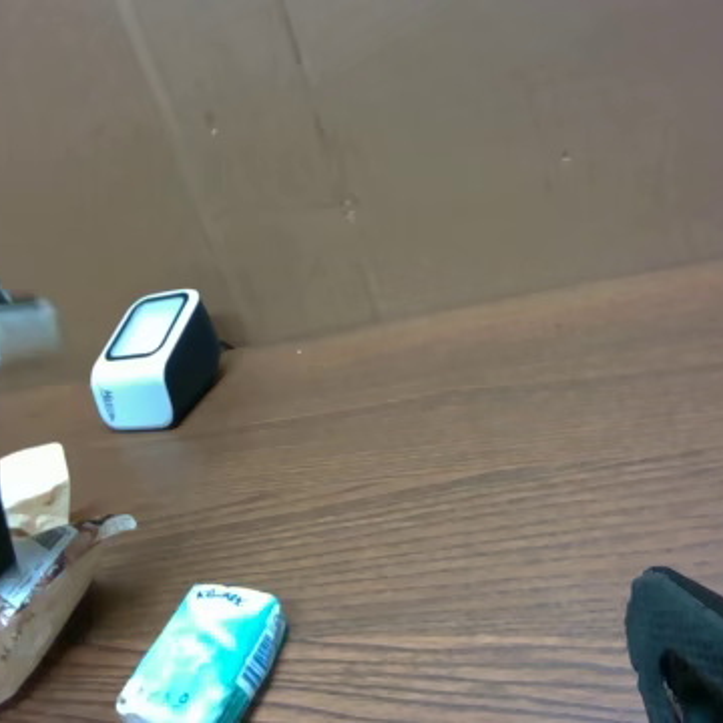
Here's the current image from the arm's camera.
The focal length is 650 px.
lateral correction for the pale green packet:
left
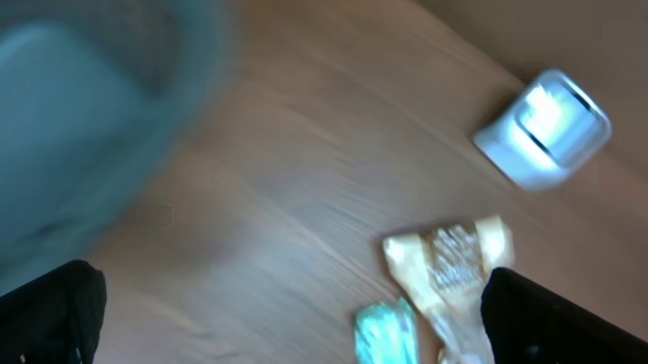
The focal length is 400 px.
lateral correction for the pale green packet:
right
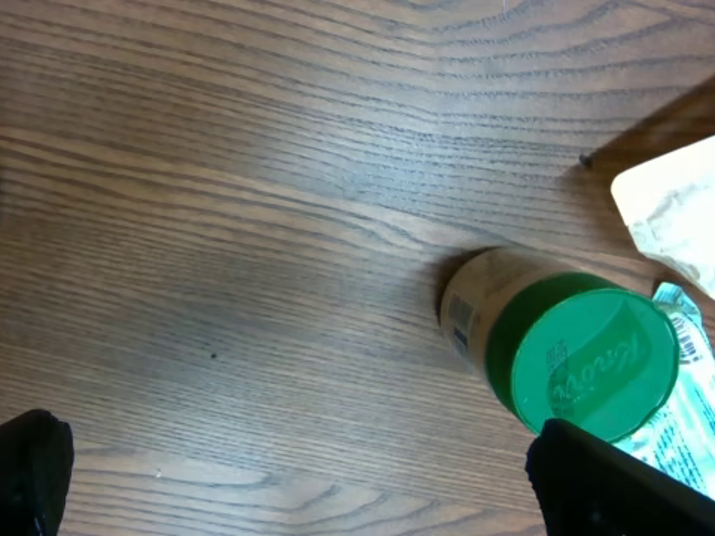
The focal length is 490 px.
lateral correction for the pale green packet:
right
